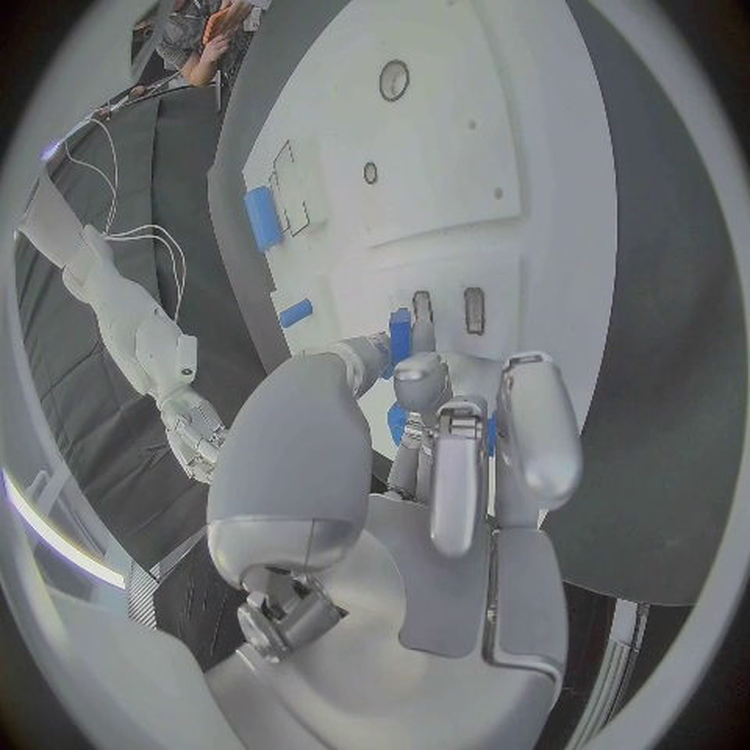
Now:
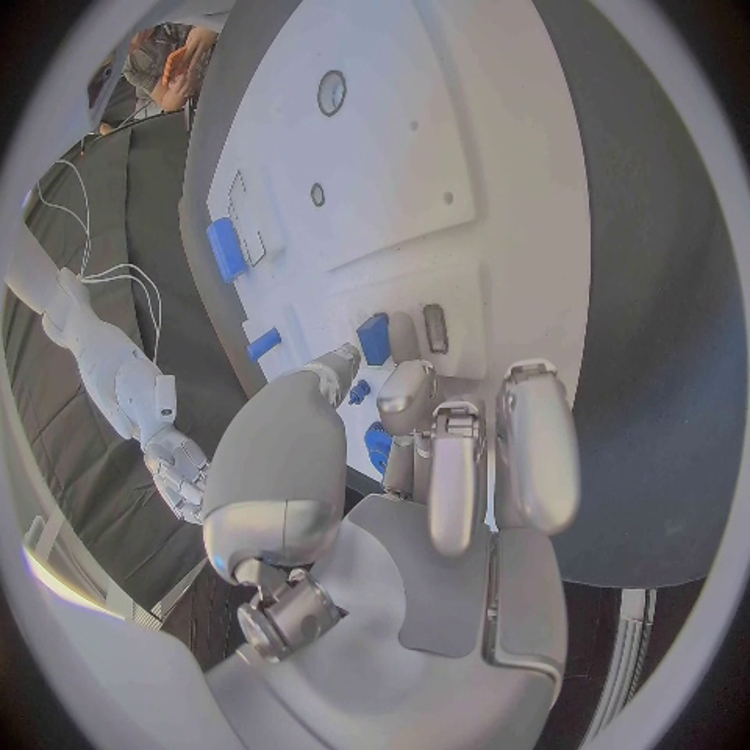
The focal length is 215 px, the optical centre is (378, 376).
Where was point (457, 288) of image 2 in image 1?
[498, 275]
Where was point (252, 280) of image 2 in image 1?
[286, 251]
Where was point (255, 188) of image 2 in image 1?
[303, 159]
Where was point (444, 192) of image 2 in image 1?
[495, 188]
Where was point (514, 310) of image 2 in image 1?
[547, 301]
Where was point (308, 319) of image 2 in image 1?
[344, 293]
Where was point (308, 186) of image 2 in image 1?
[361, 164]
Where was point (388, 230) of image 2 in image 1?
[439, 214]
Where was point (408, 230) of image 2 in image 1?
[458, 217]
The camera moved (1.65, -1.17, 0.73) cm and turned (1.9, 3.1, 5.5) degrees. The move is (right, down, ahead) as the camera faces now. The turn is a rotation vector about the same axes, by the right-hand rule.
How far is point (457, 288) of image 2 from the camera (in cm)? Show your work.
Same point in image 1: (498, 275)
Lens distortion: too large to triangulate
Estimated depth ≈ 9.8 cm
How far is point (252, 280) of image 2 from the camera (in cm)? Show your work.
Same point in image 1: (286, 251)
Lens distortion: too large to triangulate
Estimated depth ≈ 23.5 cm
